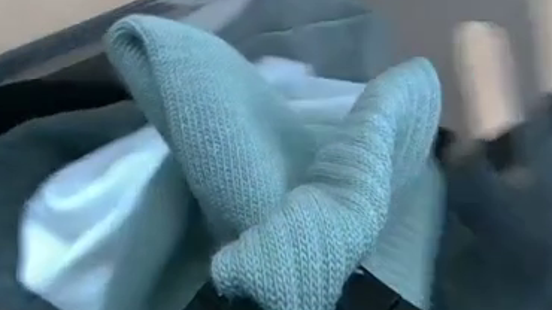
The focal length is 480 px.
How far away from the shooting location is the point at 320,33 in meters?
0.202

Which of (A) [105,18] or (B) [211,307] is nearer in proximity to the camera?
(B) [211,307]

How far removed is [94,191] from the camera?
132 millimetres

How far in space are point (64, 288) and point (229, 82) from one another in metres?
0.077

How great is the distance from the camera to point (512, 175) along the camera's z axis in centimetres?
27.4

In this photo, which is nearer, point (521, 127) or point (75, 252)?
point (75, 252)

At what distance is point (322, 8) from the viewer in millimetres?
206

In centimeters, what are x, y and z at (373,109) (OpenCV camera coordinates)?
(2.2, -1.0, 11.3)

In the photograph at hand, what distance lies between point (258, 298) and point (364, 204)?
3.1 centimetres

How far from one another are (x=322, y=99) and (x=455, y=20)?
0.421 ft

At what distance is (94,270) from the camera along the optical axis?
0.132m

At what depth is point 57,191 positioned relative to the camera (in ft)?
0.440

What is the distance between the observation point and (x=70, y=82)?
176mm

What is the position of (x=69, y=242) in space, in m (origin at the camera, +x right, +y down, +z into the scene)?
(-0.060, 0.025, 0.134)

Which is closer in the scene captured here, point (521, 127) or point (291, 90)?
point (291, 90)

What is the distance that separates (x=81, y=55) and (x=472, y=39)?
182mm

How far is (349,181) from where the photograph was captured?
0.096 meters

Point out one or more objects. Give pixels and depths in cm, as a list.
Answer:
- sage green cloth (308, 184): 9.9 cm
